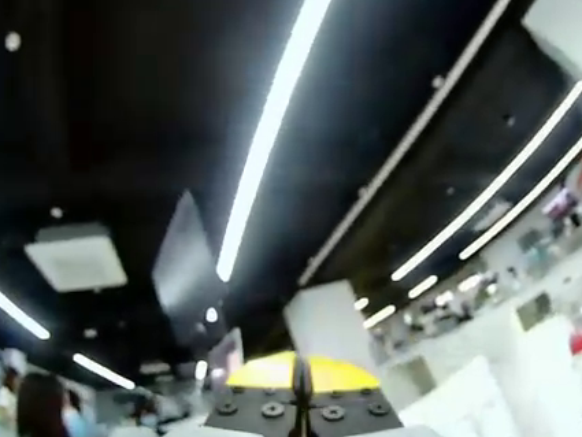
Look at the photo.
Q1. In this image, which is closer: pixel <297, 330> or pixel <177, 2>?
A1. pixel <177, 2>

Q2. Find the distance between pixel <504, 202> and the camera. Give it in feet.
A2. 13.6 feet

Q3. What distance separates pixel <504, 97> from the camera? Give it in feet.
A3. 8.5 feet

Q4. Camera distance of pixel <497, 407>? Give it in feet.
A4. 0.5 feet

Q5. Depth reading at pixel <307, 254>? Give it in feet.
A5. 13.9 feet

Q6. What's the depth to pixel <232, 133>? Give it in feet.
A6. 7.9 feet

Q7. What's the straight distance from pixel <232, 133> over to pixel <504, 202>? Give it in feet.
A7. 15.2 feet

